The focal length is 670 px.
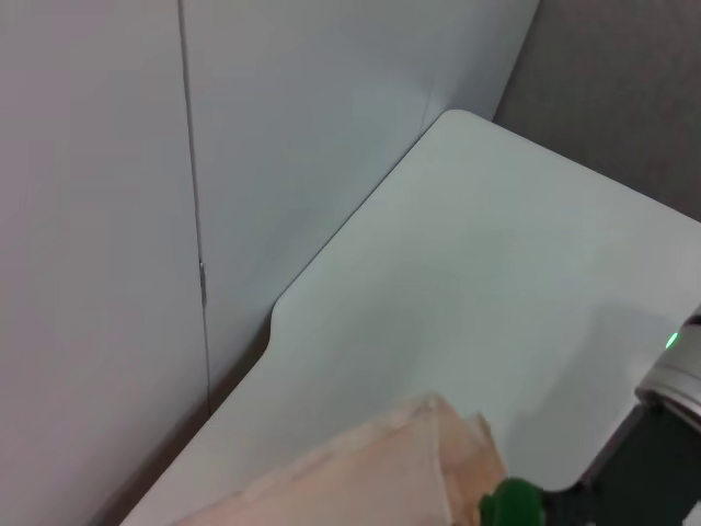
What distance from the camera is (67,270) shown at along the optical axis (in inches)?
12.84

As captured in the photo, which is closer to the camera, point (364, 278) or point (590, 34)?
point (364, 278)

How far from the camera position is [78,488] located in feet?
1.48

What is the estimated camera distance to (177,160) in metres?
0.36

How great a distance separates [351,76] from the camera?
1.690 feet

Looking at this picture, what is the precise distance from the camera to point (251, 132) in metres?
0.42

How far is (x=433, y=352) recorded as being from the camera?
61.0 centimetres

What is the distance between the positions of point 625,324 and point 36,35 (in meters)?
0.58

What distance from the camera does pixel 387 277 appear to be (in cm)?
65.4

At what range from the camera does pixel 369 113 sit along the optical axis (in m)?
0.59

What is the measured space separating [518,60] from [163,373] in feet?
2.75

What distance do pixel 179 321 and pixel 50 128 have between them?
0.21m

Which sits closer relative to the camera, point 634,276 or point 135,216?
point 135,216

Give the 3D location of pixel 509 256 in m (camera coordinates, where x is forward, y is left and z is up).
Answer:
(0.688, -0.172, 0.009)

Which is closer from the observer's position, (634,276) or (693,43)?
(634,276)

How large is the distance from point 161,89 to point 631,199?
59.7 centimetres

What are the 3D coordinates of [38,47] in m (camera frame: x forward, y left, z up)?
(0.248, 0.112, 0.080)
